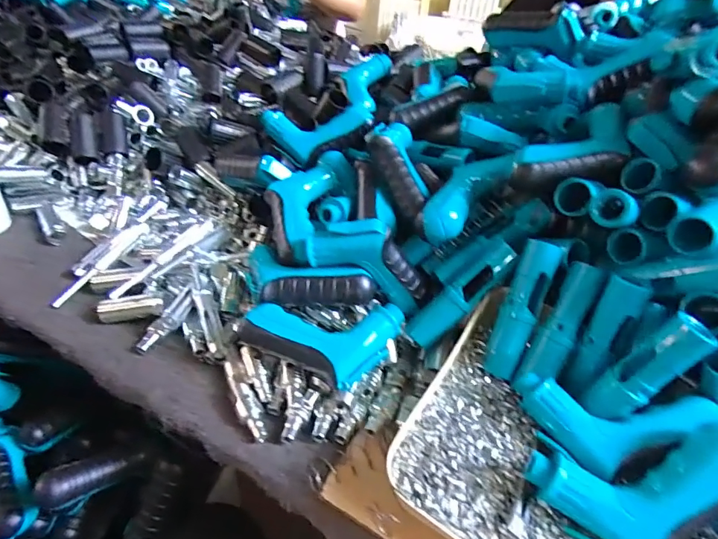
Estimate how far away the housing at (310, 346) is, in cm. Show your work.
Endpoints: (237, 331), (400, 333)
Actual size: about 14.7 cm
Apparent size = sqrt((400 - 237)^2 + (333 - 331)^2) = 163 px
Focal length: about 440 px
Depth = focal length * actual size / apparent size = 440 * 14.7 / 163 = 39.7 cm
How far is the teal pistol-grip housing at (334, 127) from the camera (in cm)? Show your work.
Endpoints: (263, 131), (392, 65)
Actual size: about 20.1 cm
Apparent size = sqrt((392 - 263)^2 + (131 - 65)^2) = 145 px
Depth = focal length * actual size / apparent size = 440 * 20.1 / 145 = 61.0 cm
